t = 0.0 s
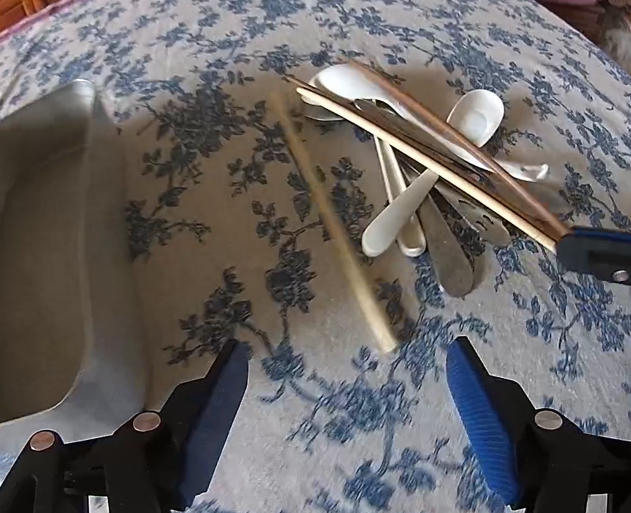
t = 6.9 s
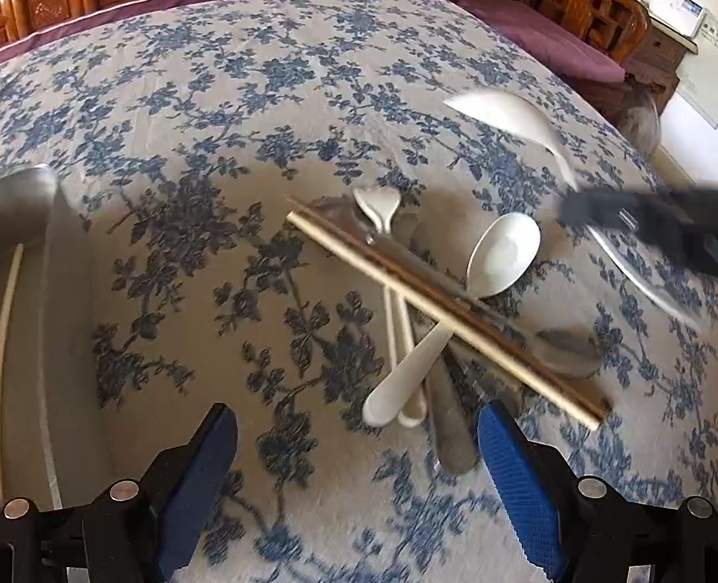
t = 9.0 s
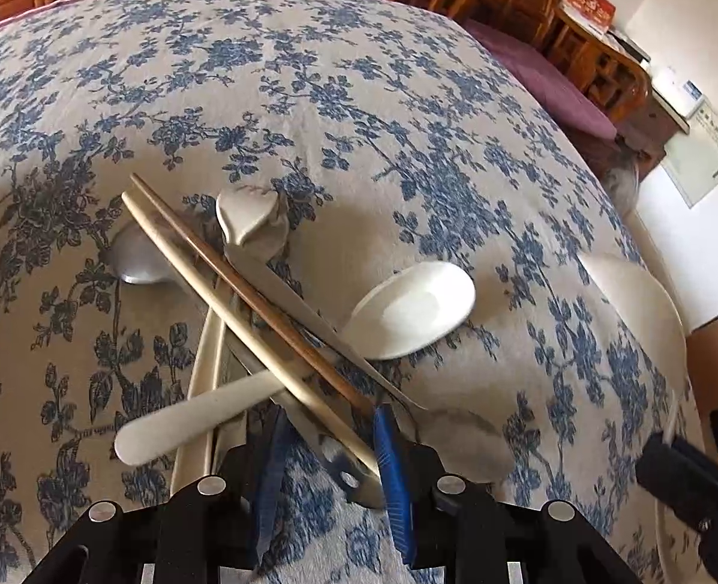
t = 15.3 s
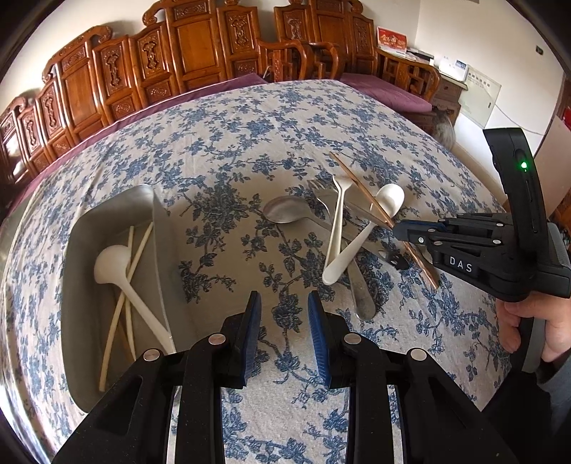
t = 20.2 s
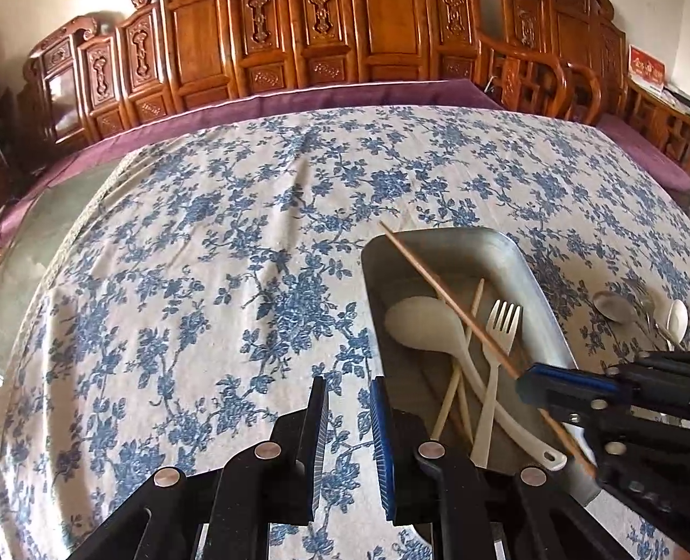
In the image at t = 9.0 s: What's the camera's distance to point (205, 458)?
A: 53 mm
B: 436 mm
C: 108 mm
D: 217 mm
C
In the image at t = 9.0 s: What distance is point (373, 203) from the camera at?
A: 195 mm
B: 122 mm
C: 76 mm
A
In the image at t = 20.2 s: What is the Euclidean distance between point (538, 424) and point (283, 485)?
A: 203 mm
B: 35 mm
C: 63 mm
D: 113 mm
A
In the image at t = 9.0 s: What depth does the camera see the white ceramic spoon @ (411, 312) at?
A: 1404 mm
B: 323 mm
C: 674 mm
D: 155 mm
D
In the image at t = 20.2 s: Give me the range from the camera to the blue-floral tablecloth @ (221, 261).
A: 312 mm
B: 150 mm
A
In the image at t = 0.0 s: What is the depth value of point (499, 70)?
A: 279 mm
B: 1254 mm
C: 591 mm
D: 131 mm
A
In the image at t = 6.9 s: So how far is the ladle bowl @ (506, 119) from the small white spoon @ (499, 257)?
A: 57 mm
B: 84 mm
B
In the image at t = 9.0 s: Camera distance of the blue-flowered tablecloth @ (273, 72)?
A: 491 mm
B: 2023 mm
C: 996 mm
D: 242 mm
D
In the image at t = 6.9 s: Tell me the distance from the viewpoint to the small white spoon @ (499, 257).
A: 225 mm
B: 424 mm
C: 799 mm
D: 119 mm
A
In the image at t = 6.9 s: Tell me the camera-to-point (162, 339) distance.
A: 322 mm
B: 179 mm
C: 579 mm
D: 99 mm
B
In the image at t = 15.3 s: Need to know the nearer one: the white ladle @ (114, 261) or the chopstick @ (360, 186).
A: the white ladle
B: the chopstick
A
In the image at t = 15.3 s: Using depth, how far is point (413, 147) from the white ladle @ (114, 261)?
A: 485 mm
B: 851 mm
A
